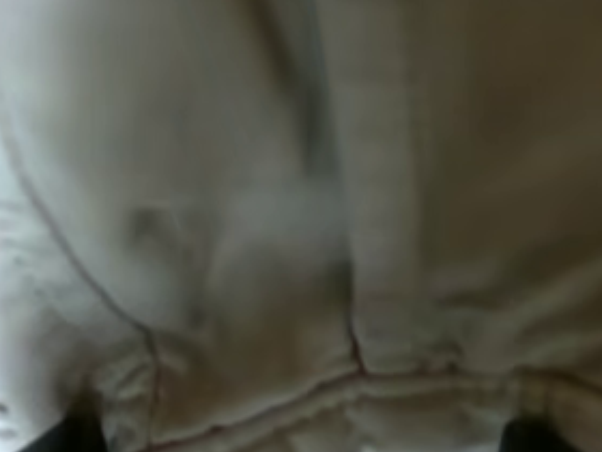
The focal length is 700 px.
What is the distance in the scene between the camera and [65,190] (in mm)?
115

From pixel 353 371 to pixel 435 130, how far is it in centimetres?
4.2

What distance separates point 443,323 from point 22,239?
72 millimetres

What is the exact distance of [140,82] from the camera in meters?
0.110

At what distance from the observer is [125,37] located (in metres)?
0.108

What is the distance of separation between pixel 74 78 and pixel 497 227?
0.071m

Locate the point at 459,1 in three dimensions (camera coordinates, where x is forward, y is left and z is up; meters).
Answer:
(0.103, -0.024, 0.034)

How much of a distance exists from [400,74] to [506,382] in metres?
0.053

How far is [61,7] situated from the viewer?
10.8 centimetres

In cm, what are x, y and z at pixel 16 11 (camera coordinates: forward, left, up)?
(10.9, 4.5, 3.4)

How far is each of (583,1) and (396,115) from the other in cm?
3.2

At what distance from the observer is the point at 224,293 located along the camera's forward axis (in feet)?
0.381

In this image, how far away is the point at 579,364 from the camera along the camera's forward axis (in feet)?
0.374

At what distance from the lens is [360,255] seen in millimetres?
113

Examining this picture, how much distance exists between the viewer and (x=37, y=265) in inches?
4.67

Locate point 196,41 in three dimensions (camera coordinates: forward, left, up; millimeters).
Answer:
(107, 16, 29)

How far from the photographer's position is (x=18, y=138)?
0.114 meters

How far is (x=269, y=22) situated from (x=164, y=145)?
0.026m
